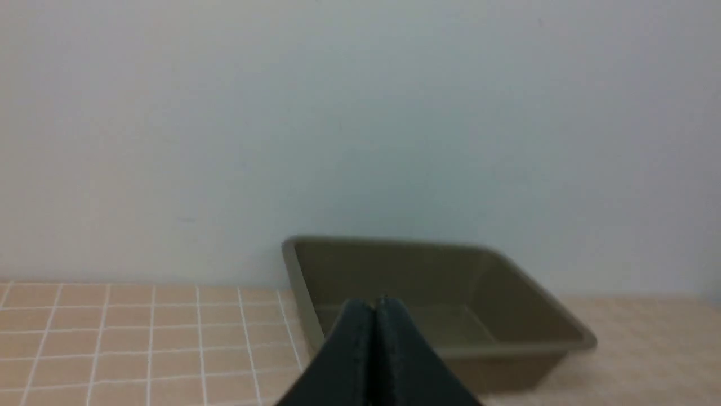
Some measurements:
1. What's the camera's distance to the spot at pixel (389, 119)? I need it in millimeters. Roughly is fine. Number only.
586
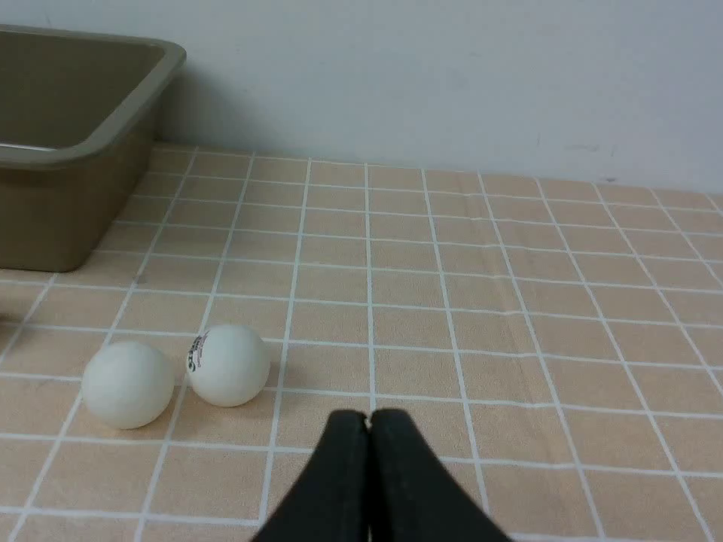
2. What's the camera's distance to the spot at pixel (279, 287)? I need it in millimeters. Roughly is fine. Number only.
425
